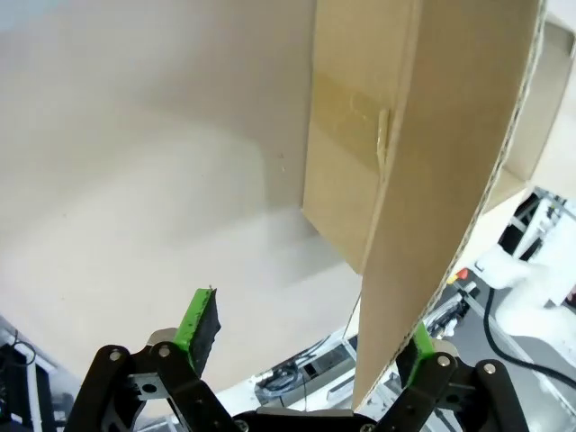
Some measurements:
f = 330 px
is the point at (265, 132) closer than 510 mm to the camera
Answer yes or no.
Yes.
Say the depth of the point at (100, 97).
Approximately 181 mm.
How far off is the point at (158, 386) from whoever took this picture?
Approximately 96 mm.
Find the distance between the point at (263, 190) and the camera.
Approximately 303 mm.
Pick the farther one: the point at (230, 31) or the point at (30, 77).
The point at (230, 31).
